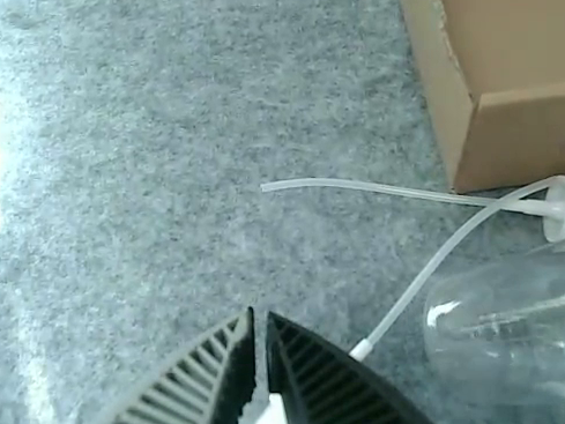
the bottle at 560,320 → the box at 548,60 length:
9.9 centimeters
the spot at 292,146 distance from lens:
19.7 centimeters
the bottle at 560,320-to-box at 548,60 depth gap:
3.9 centimeters
